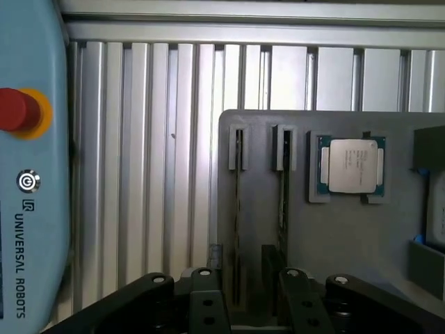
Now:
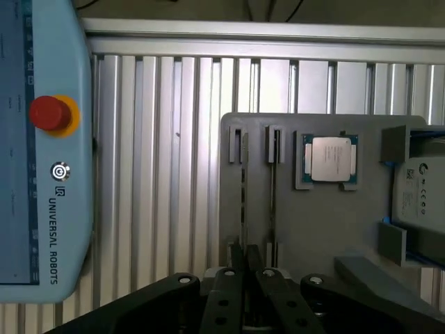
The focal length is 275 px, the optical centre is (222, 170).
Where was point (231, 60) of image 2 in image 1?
[237, 47]
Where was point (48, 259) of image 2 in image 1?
[13, 287]
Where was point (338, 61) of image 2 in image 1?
[366, 48]
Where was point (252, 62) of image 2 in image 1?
[262, 50]
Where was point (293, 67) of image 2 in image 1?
[311, 55]
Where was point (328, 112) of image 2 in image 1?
[353, 109]
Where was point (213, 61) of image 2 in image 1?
[216, 49]
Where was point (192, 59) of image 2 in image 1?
[191, 46]
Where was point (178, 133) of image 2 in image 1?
[173, 135]
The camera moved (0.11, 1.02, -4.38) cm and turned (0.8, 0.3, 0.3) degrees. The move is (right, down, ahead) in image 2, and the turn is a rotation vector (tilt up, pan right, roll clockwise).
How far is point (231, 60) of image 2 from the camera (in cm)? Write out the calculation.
Same point in image 1: (237, 47)
Lens distortion: small
Corrected for the turn = (237, 47) rotated by (-0.8, -0.3, -0.3) degrees = (235, 52)
Shift in y = 52 - 60 = -8 px, too small to triangulate
Estimated depth: about 28.1 cm
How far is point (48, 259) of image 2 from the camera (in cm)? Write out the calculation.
Same point in image 1: (13, 287)
Lens distortion: small
Corrected for the turn = (13, 287) rotated by (-0.8, -0.3, -0.3) degrees = (10, 293)
Shift in x = 10 - 48 = -38 px
Pixels from centre = 10 - 222 = -212 px
Depth = (focal length * move right - pixels from centre * move ahead) / shift = (275 * 0.11 - (-212) * (-4.38)) / (-38) = (30.25 - 928.56) / (-38) = -898.31 / (-38) = 23.6 cm
